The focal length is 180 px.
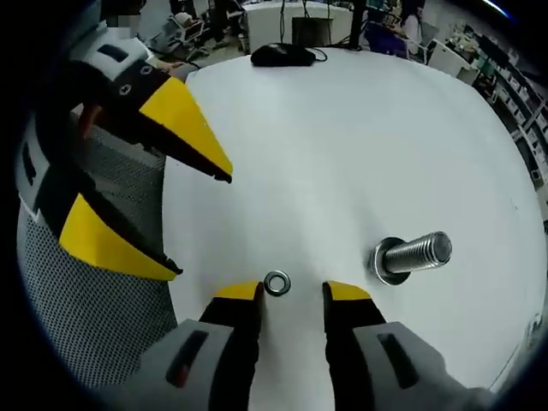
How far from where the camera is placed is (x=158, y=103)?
44 mm

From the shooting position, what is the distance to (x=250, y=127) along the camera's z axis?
0.613 ft

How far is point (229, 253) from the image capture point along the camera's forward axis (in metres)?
0.14

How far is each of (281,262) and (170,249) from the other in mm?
101

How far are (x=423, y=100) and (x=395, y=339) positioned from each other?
383 millimetres

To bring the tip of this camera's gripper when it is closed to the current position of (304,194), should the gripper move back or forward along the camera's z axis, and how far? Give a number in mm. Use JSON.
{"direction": "forward", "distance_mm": 26}

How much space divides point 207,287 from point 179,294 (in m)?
0.03

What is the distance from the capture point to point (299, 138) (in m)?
0.18

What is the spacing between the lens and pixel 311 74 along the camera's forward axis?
9.23 inches

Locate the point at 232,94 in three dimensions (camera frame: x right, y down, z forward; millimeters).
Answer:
(-74, -157, 216)

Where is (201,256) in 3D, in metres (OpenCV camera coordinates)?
(-0.069, 0.043, 0.135)

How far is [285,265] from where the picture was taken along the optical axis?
13.2 cm

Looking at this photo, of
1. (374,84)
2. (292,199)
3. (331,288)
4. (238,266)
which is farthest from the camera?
(374,84)

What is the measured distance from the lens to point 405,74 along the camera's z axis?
0.876ft

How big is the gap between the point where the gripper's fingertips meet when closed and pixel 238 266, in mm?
47

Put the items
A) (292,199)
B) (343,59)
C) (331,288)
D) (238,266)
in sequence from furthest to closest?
(343,59) > (292,199) > (238,266) > (331,288)

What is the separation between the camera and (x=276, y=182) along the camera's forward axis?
0.16 m

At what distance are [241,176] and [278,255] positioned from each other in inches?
3.09

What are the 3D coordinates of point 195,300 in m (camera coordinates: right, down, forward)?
(-0.073, 0.079, 0.121)

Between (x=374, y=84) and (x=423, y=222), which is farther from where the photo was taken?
(x=374, y=84)

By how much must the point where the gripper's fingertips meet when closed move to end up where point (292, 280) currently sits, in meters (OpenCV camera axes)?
(-0.005, 0.002, 0.000)

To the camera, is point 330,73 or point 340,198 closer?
point 340,198

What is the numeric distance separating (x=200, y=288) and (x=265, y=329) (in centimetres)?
6.1

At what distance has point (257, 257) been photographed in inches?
5.31

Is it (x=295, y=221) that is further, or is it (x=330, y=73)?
(x=330, y=73)

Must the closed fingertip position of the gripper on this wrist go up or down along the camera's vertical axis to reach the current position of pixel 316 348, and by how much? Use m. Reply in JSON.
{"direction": "down", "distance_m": 0.056}

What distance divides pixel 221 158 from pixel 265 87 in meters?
0.21
